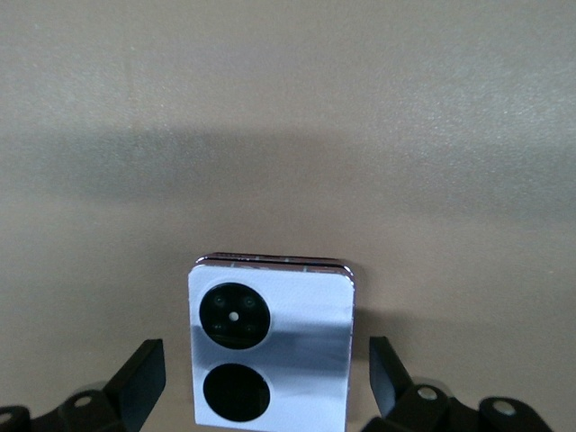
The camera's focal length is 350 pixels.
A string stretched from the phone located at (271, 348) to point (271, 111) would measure 10.2 centimeters.
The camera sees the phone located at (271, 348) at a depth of 15.1 centimeters.
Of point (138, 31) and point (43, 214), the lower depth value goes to point (138, 31).
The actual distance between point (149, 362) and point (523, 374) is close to 16.3 centimeters.
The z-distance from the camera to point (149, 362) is 13.3 centimeters.
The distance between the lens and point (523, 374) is 15.7 centimeters.
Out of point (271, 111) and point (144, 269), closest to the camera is point (271, 111).
